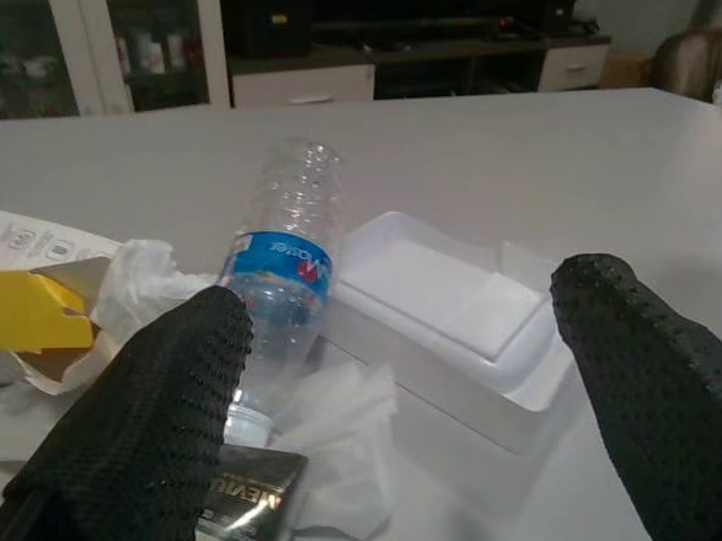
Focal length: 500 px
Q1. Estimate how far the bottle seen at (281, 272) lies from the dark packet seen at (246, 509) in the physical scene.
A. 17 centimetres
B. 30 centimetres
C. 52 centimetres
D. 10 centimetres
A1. D. 10 centimetres

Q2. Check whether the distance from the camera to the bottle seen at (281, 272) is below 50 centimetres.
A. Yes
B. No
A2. A. Yes

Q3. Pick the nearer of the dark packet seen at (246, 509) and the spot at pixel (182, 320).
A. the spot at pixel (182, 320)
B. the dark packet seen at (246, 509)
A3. A. the spot at pixel (182, 320)

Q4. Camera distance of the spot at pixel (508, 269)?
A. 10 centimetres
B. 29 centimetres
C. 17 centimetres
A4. B. 29 centimetres

